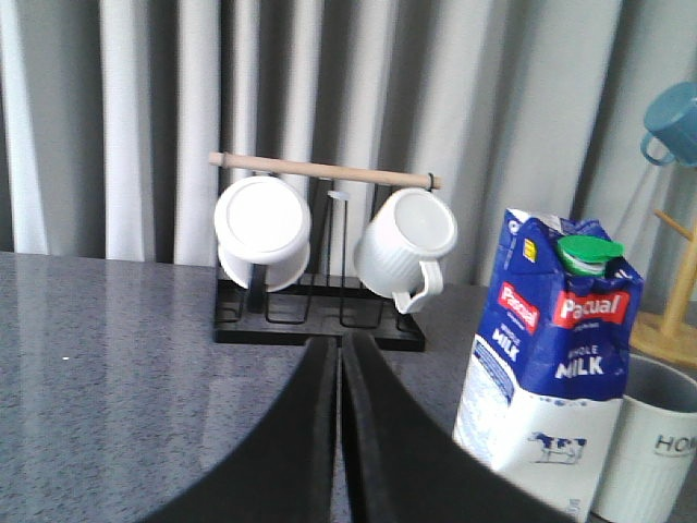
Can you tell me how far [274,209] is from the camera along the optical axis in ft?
1.57

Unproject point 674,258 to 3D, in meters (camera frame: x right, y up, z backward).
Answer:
(0.486, -0.032, -0.804)

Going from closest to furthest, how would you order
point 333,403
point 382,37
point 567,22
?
point 333,403
point 382,37
point 567,22

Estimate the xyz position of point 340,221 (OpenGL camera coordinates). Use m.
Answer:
(-0.012, 0.021, -0.695)

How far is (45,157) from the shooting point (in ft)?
2.06

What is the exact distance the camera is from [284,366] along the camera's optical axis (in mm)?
500

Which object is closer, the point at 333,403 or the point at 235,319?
the point at 333,403

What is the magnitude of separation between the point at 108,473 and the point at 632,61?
78.2 cm

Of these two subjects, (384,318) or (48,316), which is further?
(384,318)

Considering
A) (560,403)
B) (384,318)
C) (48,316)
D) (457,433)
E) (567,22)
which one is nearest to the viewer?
(560,403)

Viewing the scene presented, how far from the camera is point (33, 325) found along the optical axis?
0.51m

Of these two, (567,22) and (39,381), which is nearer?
(39,381)

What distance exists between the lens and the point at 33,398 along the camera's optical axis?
1.351ft

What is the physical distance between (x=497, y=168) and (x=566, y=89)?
13.7 cm

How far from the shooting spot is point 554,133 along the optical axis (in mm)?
752

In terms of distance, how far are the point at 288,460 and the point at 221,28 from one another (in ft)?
2.10

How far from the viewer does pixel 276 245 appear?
1.525 feet

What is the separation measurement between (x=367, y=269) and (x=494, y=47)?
361 millimetres

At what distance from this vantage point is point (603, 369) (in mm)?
314

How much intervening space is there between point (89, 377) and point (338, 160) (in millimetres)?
397

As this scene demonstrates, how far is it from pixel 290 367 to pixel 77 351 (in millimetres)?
188

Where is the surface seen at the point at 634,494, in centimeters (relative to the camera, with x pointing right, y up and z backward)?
(18.8, -16.9, -35.4)

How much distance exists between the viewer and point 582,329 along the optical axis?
305 mm
